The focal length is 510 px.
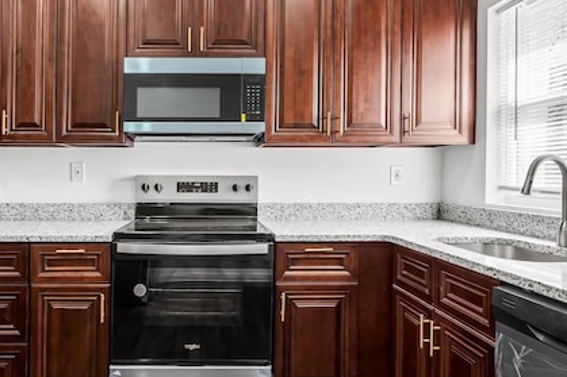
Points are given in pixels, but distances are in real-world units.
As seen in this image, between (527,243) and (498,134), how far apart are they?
82cm

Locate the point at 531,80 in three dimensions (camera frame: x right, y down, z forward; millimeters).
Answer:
(1170, -513, 2605)

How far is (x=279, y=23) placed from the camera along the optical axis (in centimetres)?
273

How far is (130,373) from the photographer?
2305 millimetres

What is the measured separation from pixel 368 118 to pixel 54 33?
1.71 meters

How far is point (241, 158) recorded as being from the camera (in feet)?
10.2

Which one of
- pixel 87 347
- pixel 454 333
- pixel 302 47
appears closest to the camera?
pixel 454 333

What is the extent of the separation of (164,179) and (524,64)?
1966 mm

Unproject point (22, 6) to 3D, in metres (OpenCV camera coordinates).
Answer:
(-1.35, -0.95, 2.58)

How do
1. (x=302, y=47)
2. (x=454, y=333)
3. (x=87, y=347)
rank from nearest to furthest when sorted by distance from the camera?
(x=454, y=333), (x=87, y=347), (x=302, y=47)

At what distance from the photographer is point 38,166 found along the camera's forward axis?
2.95 meters

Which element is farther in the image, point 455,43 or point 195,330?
point 455,43

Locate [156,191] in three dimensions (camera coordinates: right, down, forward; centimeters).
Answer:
(-75, 2, 296)

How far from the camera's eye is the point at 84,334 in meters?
2.30

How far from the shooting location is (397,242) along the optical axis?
2.45 m

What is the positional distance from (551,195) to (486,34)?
36.7 inches

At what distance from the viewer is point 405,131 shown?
283 cm

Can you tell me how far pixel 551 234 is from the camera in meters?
2.29

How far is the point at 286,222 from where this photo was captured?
10.0 feet

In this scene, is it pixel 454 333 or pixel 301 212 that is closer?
pixel 454 333

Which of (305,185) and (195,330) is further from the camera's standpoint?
(305,185)

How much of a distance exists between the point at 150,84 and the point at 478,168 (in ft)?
5.90

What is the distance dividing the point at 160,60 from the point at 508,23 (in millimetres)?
1775
